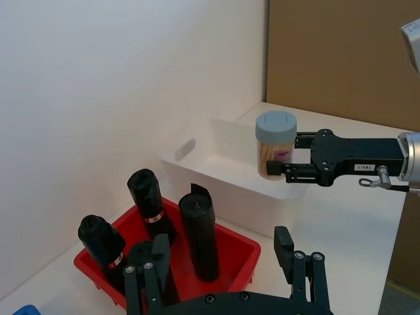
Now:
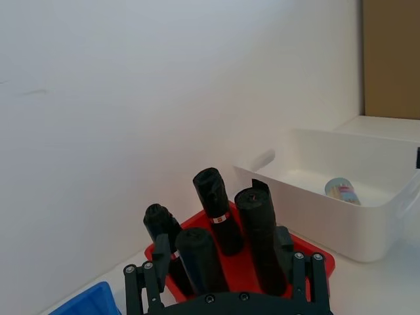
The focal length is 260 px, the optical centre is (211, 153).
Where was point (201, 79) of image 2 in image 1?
[123, 66]
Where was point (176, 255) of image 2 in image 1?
[116, 263]
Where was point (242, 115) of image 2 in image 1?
[164, 104]
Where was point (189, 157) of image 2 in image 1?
[111, 151]
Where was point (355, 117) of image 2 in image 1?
[258, 102]
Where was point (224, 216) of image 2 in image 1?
[159, 215]
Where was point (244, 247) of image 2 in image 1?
[175, 238]
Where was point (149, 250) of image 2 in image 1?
[79, 259]
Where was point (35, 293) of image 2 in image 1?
out of view
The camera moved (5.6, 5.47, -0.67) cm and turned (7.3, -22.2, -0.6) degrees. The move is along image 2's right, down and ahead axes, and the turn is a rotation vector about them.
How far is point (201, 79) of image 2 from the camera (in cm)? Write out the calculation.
In image 1: (123, 66)
Lens distortion: small
With the camera's turn undone = (123, 66) rotated by (-7.3, 22.2, 0.6) degrees = (229, 105)
Shift in x = 229 - 201 = 28 px
Pixels from centre = 229 - 211 = 18 px
Depth = (focal length × move right - pixels from centre × move ahead) / shift = (260 × 5.6 - 18 × (-0.67)) / 28 = (1456 - (-12.06)) / 28 = 1468.06 / 28 = 52.4 cm
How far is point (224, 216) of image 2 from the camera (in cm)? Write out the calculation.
In image 1: (159, 215)
Lens distortion: small
With the camera's turn undone = (159, 215) rotated by (-7.3, 22.2, 0.6) degrees = (260, 251)
Shift in x = 260 - 224 = 36 px
Pixels from centre = 260 - 211 = 49 px
Depth = (focal length × move right - pixels from centre × move ahead) / shift = (260 × 5.6 - 49 × (-0.67)) / 36 = (1456 - (-32.83)) / 36 = 1488.83 / 36 = 41.4 cm
